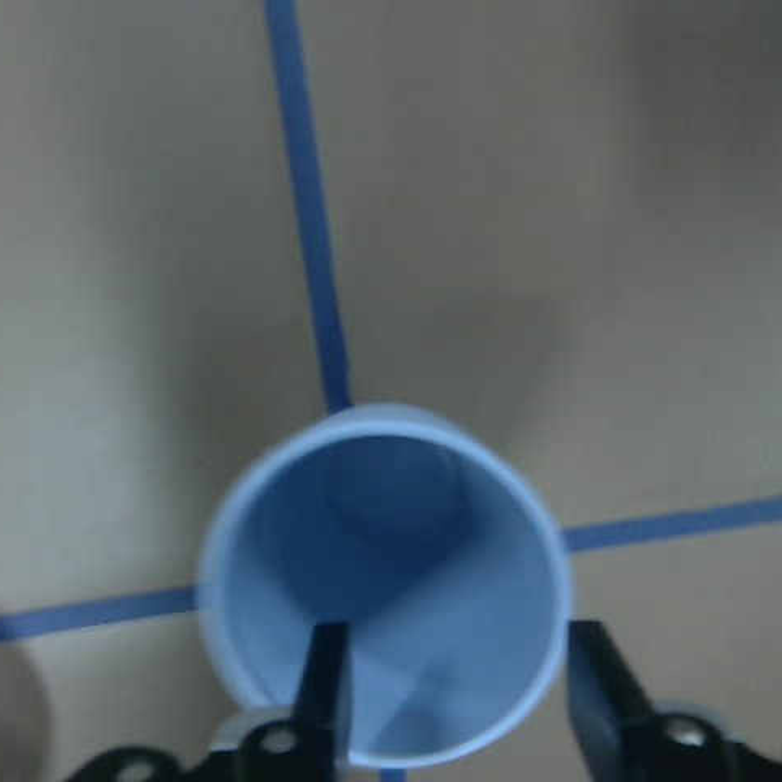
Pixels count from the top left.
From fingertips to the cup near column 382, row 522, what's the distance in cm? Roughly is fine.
11
